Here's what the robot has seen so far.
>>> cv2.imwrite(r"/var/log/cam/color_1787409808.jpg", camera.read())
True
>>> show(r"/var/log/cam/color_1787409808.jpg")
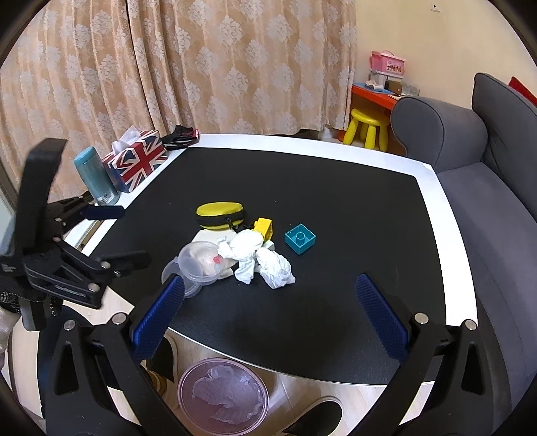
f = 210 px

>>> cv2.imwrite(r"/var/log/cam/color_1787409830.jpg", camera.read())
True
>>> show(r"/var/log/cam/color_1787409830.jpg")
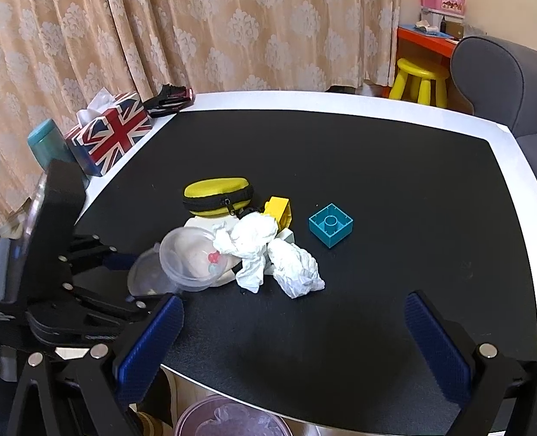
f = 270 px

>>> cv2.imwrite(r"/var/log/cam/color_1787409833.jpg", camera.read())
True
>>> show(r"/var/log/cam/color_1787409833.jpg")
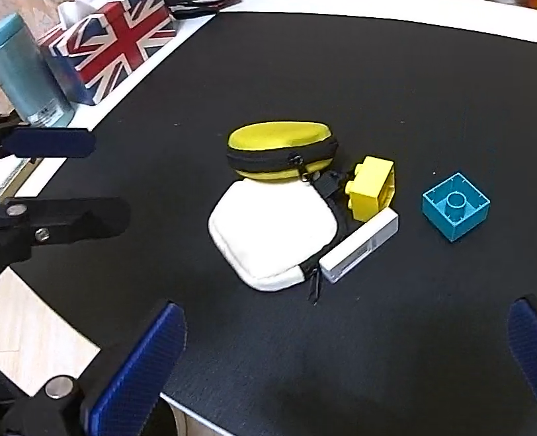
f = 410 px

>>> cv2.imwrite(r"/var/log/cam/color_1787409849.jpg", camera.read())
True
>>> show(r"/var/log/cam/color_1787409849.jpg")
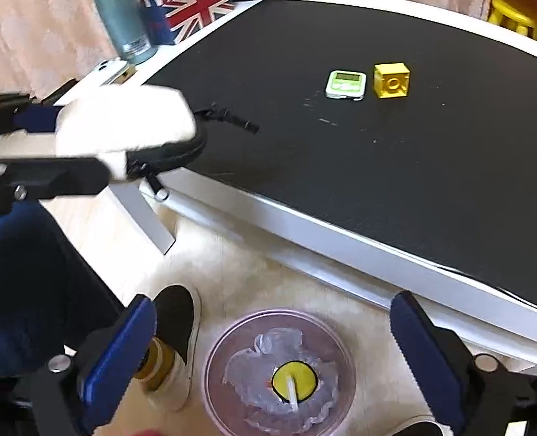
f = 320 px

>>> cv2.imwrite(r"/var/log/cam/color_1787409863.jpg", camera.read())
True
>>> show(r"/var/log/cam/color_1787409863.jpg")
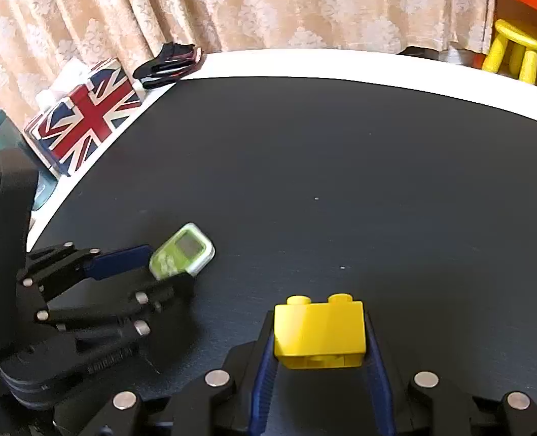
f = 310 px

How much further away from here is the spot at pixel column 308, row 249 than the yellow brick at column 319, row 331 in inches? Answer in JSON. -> {"value_in": 4.2}
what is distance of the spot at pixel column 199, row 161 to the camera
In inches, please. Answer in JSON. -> {"value_in": 12.0}
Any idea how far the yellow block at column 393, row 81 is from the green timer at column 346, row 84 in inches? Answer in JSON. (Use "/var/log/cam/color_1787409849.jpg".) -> {"value_in": 2.0}
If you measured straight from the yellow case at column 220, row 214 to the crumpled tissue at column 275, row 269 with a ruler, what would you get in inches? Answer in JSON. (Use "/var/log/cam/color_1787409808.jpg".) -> {"value_in": 4.4}
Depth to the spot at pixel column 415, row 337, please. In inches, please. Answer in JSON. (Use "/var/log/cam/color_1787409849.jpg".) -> {"value_in": 3.6}
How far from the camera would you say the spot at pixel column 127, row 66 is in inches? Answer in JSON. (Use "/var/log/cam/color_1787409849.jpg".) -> {"value_in": 16.4}
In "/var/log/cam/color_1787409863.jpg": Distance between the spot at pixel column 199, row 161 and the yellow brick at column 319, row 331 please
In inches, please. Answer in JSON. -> {"value_in": 9.5}
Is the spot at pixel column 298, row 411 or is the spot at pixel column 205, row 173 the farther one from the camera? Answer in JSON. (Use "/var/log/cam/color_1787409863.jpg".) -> {"value": "spot at pixel column 205, row 173"}
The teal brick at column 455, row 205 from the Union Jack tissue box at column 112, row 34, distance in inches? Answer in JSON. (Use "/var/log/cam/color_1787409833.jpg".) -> {"value_in": 17.4}
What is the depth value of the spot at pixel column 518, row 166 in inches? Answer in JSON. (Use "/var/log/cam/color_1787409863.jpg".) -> {"value_in": 7.8}
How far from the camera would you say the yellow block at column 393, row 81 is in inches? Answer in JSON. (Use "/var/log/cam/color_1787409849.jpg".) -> {"value_in": 11.6}
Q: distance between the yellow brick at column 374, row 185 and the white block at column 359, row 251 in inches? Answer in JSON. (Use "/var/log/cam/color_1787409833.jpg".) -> {"value_in": 1.7}
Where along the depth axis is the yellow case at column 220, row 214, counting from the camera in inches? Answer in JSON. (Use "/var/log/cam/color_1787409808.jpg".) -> {"value_in": 11.3}
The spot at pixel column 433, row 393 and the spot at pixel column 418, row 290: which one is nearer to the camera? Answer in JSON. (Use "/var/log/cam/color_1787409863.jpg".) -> {"value": "spot at pixel column 433, row 393"}
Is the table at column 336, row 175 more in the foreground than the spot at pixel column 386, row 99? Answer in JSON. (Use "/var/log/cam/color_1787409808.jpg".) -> {"value": true}
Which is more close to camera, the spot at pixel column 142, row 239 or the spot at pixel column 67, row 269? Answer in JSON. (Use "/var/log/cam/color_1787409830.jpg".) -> {"value": "spot at pixel column 67, row 269"}
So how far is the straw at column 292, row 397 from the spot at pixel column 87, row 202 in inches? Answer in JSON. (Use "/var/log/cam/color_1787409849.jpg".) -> {"value_in": 34.1}
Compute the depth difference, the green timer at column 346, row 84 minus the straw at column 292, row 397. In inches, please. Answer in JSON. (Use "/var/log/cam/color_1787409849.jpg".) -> {"value_in": -6.8}
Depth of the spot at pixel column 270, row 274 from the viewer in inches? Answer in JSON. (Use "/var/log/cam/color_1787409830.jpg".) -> {"value_in": 9.8}
